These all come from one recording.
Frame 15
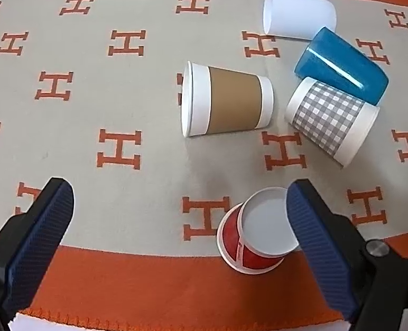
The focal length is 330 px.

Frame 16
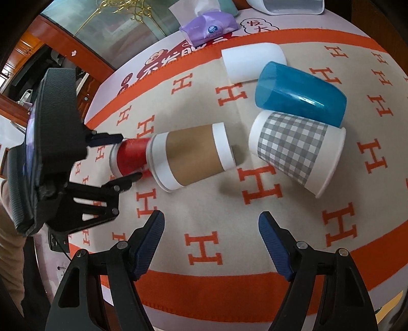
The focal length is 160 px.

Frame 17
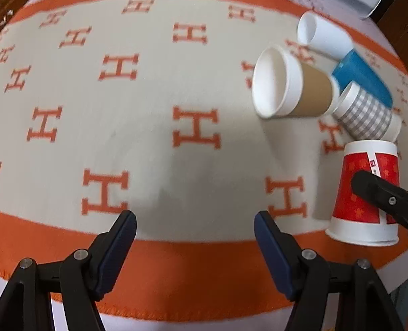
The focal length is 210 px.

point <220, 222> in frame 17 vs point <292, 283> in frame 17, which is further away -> Point <220, 222> in frame 17 sits farther back.
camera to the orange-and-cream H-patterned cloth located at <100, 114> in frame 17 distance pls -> Around 0.195 meters.
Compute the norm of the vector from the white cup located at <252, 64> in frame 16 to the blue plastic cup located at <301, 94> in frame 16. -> Best guess: 0.096 meters.
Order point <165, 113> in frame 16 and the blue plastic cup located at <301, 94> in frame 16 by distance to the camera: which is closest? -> It looks like the blue plastic cup located at <301, 94> in frame 16 is nearer.
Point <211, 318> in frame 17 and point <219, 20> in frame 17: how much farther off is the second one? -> Roughly 0.110 meters.
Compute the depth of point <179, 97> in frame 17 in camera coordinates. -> About 0.213 meters.
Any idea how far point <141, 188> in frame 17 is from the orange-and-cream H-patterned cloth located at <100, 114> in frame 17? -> The distance is about 0.094 meters.
